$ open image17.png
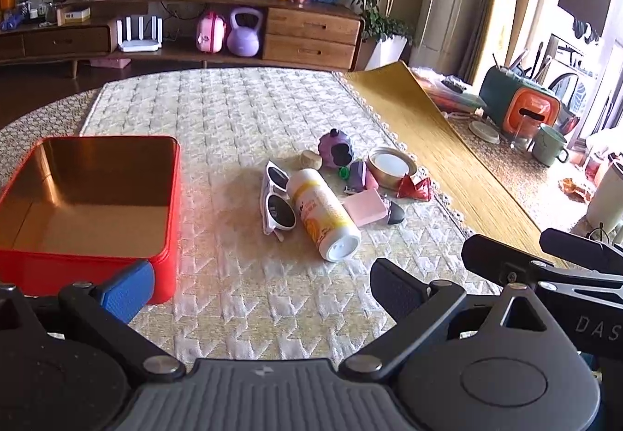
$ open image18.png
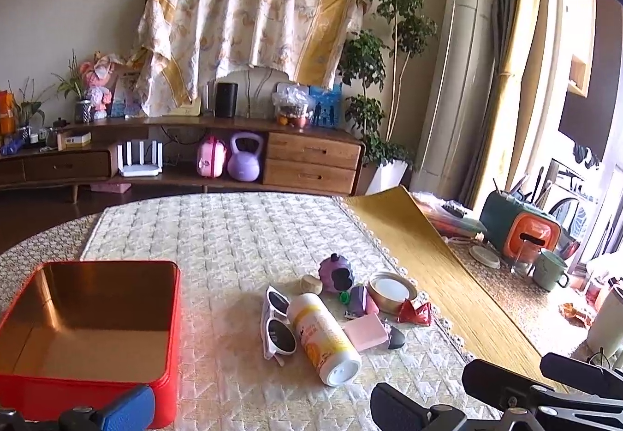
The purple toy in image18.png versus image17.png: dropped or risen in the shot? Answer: dropped
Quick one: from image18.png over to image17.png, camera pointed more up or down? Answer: down
